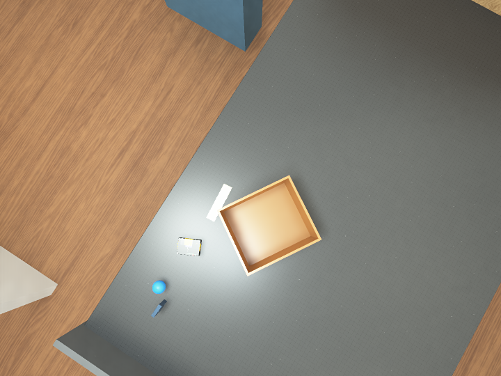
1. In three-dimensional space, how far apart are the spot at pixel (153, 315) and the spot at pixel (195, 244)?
Roughly 0.25 meters
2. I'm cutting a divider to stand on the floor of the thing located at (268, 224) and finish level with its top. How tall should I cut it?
Roughly 0.12 meters
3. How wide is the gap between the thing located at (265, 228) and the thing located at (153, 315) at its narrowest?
Roughly 0.29 meters
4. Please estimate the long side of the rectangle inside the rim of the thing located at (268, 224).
Roughly 0.23 meters
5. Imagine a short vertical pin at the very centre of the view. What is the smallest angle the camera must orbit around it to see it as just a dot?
Roughly 6 degrees
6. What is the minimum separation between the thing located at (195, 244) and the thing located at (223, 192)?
Roughly 0.07 meters
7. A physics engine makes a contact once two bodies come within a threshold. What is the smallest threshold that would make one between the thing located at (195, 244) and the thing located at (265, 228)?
Roughly 0.10 meters
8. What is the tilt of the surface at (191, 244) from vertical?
Roughly 90 degrees
